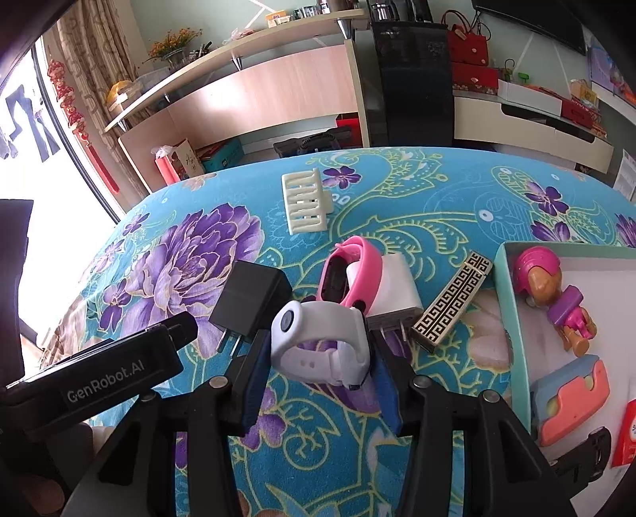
Operator: Is pixel (285,214) farther from the camera than pixel (429,241), or is it the other way around?
1) pixel (285,214) 2) pixel (429,241)
Robot: 1)
Operator: I want to know how far pixel (330,122) is from pixel (215,126).
1) 0.723 metres 2) 0.480 metres
Robot: 1)
Operator: Distance of pixel (330,122) from the lens?
1) 0.813 metres 2) 1.284 metres
Robot: 2)
Operator: Compute the depth difference, pixel (494,178) minus pixel (457,304).
1) 0.047 metres 2) 0.072 metres
Robot: 2)
Operator: Judging by depth only, is pixel (299,228) nearer to the viewer than pixel (215,126)?
1) No 2) Yes
Robot: 2)
Operator: What is the distance between pixel (299,228) and pixel (285,214), measured point to point?
1) 0.083 metres 2) 0.041 metres 3) 0.118 metres 4) 0.058 metres
Robot: 4)
Operator: Estimate how far pixel (429,241) lies from pixel (494,178) in the physical scene.
1) 0.136 metres 2) 0.091 metres
Robot: 1)
